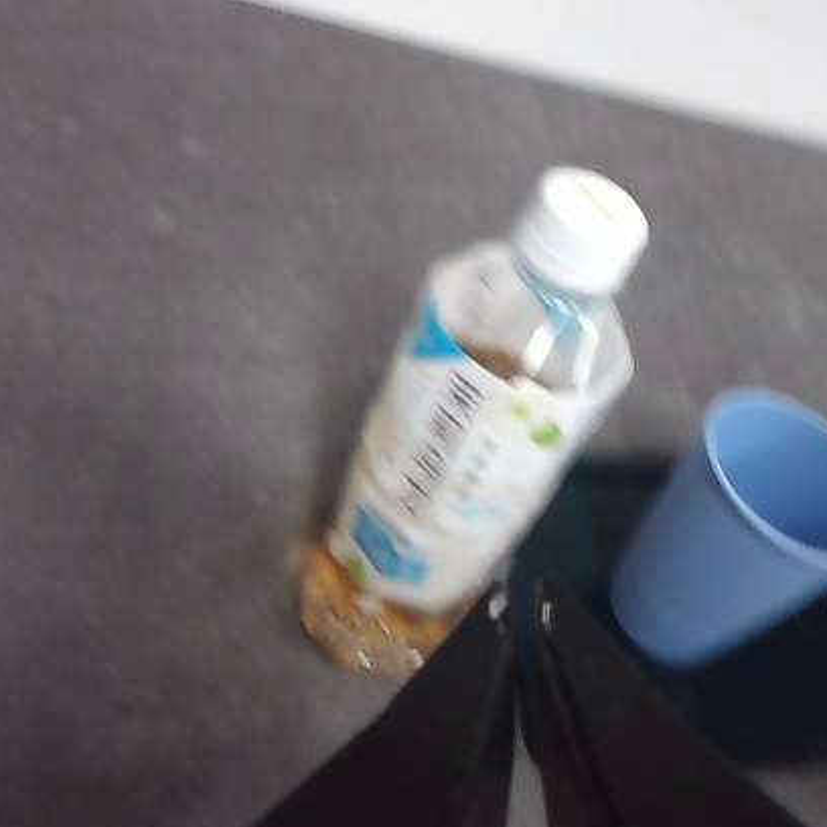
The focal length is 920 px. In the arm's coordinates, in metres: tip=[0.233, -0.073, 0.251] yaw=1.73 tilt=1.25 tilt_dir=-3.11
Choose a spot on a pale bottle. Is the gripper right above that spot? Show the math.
Pale bottle: pixel (473, 432)
Going straight down, the gripper lands: below the picture
Gap right in the picture ≈ 0.012 m
Gap up in the picture ≈ 0.119 m
Picture right, in the arm's axes = (cos(yaw), sin(yaw)) = (cos(1.73), sin(1.73)) = (-0.159, 0.987)
Picture up, in the arm's axes = (-sin(yaw), cos(yaw)) = (-0.987, -0.159)
Move = gap right * picture right + gap up * picture up = 0.012 * (-0.159, 0.987) + 0.119 * (-0.987, -0.159) = (-0.119, -0.007) m
Target = tip + move = (0.233, -0.073) + (-0.119, -0.007) = (0.114, -0.080) m
Length of the move = sqrt((-0.119)^2 + (-0.007)^2) = 0.119 m
Lined up (within 0.02 m)? 0.119 >= 0.02, so no
